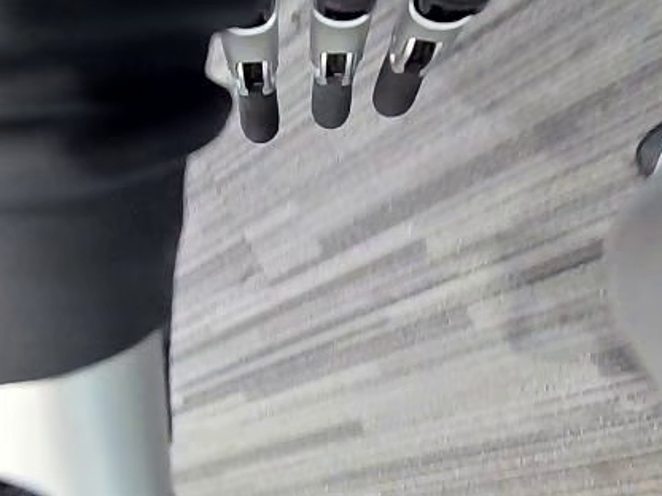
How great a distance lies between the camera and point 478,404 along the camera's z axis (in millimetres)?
608

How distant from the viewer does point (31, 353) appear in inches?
2.37

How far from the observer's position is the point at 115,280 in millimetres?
63

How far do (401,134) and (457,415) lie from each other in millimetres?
351

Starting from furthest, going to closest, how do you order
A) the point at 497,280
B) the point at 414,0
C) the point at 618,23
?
the point at 497,280, the point at 618,23, the point at 414,0

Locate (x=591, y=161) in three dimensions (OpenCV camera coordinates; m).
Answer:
(0.256, -0.087, 0.507)

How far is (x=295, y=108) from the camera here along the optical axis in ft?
2.023

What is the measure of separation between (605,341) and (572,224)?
0.126 metres

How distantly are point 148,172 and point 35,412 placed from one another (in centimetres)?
3.7

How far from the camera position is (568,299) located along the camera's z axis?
1.779 feet

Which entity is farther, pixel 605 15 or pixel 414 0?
pixel 605 15

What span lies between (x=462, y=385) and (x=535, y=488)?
0.141 m

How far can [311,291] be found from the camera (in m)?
0.664

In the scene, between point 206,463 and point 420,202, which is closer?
point 420,202

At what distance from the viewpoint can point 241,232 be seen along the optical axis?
27.22 inches

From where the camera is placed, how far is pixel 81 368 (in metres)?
0.064

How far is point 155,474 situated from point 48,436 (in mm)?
22

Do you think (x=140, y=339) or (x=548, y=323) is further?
(x=548, y=323)

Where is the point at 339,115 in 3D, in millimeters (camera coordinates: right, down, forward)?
(4, -56, 200)

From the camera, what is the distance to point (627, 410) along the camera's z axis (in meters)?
0.544

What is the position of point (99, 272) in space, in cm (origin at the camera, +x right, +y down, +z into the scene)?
(-3.1, 0.3, 6.1)

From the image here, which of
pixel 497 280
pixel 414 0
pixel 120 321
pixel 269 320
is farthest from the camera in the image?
pixel 269 320

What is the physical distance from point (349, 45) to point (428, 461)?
618 mm
